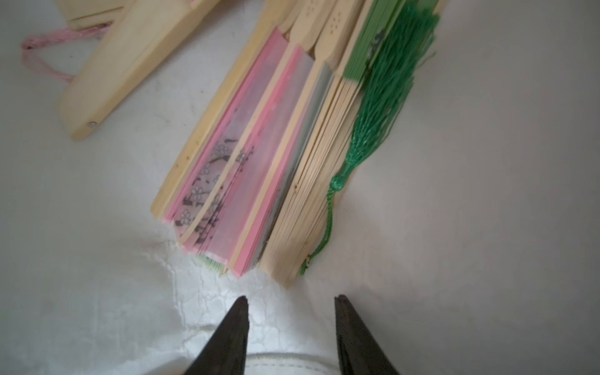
Exercise: find the lateral displacement from the fingertips to the green tassel near (390, 74).
A) 1.7 inches to the left
B) 1.7 inches to the right

B

how do i move the hand so it points straight at the bamboo folding fan near (303, 110), left/right and up/down
A) 0.1 inches to the right, 2.9 inches up
B) 0.1 inches to the right, 2.9 inches down

A

Does the robot need to move its hand up or down, as its camera sees things, to point at the green tassel near (390, 74)?
A) down
B) up

B

